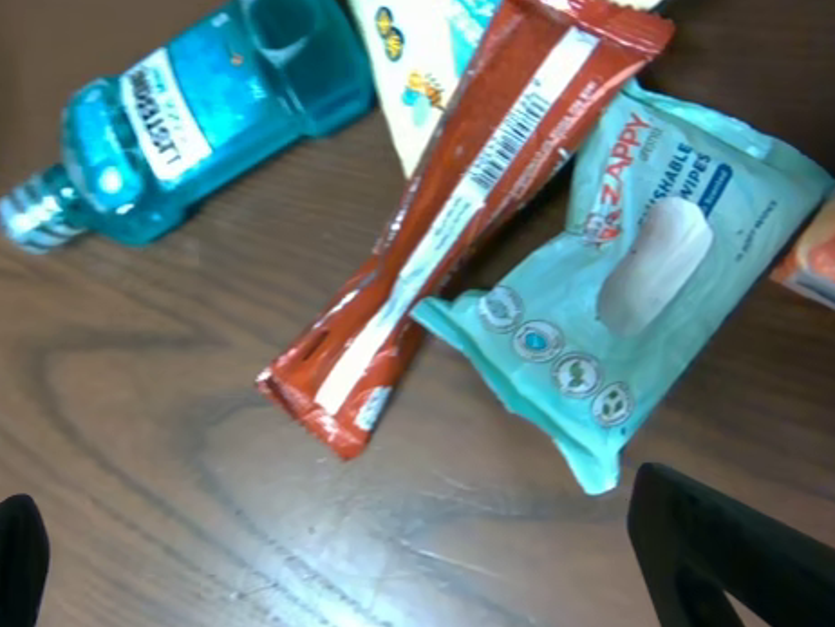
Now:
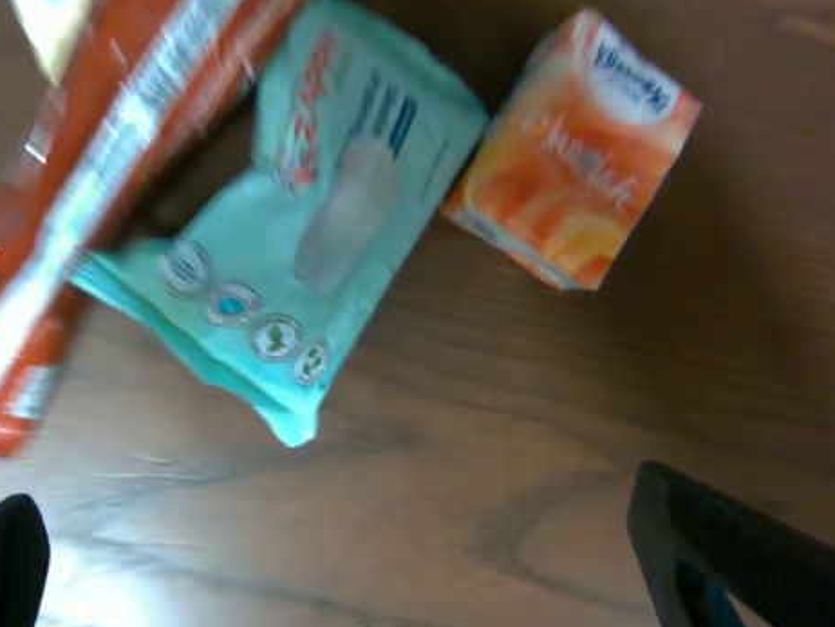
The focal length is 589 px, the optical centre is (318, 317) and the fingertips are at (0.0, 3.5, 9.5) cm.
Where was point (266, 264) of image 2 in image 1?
[570, 307]
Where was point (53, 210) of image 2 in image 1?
[406, 267]
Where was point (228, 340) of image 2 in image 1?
[532, 373]
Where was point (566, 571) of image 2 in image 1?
out of view
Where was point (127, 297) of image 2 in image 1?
[450, 329]
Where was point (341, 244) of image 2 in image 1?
[644, 293]
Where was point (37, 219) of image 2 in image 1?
[394, 274]
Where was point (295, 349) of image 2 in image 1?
[594, 387]
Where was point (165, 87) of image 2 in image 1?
[492, 173]
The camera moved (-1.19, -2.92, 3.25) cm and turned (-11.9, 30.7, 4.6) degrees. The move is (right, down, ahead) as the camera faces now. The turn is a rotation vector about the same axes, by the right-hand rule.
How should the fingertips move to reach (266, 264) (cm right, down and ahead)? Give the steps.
Same point in image 1: (570, 307)
Lens distortion: small
With the camera's turn undone = (570, 307) rotated by (11.9, -30.7, -4.6) degrees = (235, 178)
Parallax in y = 178 - 264 = -86 px
Pixels from centre = 178 - 317 = -139 px
Depth = (focal length * move down - pixels from centre * move ahead) / parallax = (589 * (-2.92) - (-139) * 3.25) / (-86) = (-1719.88 - (-451.75)) / (-86) = -1268.13 / (-86) = 14.7 cm
Right of the camera = (x - centre x) * depth / focal length = (266 - 318) * 14.7 / 589 = -1.3 cm
Down from the camera = (y - centre y) * depth / focal length = (264 - 317) * 14.7 / 589 = -1.3 cm
From the fingertips = (right, down, depth) - fingertips = (-1.3, -1.3, 14.7) - (0.0, 3.5, 9.5) = (-1.3, -4.8, 5.2) cm
Between the fingers? no
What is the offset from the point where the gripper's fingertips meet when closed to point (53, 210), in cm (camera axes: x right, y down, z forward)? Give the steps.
Same point in image 1: (406, 267)
Lens distortion: small
With the camera's turn undone = (406, 267) rotated by (11.9, -30.7, -4.6) degrees = (63, 134)
Parallax in y = 134 - 210 = -76 px
Pixels from centre = 134 - 317 = -183 px
Depth = (focal length * move down - pixels from centre * move ahead) / parallax = (589 * (-2.92) - (-183) * 3.25) / (-76) = (-1719.88 - (-594.75)) / (-76) = -1125.13 / (-76) = 14.8 cm
Right of the camera = (x - centre x) * depth / focal length = (53 - 318) * 14.8 / 589 = -6.7 cm
Down from the camera = (y - centre y) * depth / focal length = (210 - 317) * 14.8 / 589 = -2.7 cm
From the fingertips = (right, down, depth) - fingertips = (-6.7, -2.7, 14.8) - (0.0, 3.5, 9.5) = (-6.7, -6.2, 5.3) cm
Between the fingers? no
